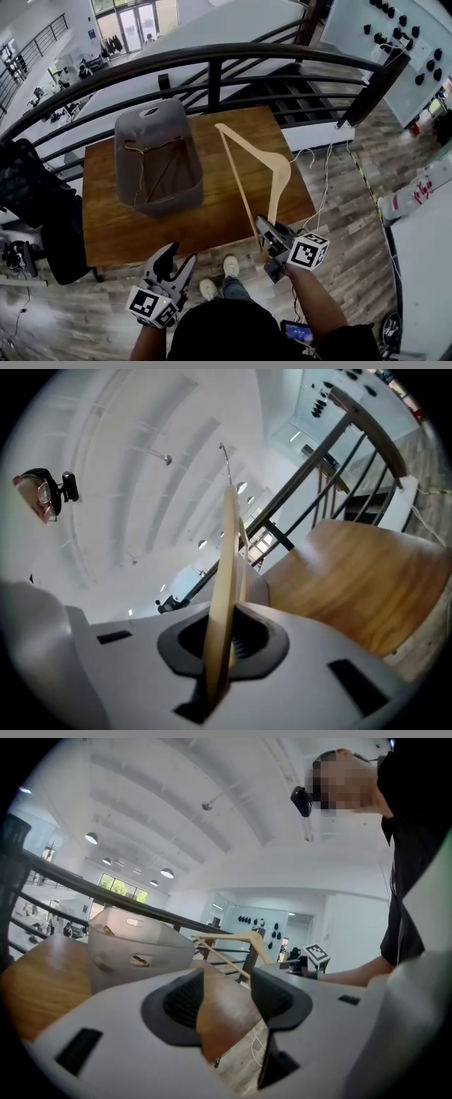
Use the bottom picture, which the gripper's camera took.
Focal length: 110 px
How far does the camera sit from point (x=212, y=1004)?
0.34 meters
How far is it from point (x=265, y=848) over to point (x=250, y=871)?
0.84 meters
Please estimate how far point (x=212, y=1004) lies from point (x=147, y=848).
6.02 meters
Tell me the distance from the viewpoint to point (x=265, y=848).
2.55 meters
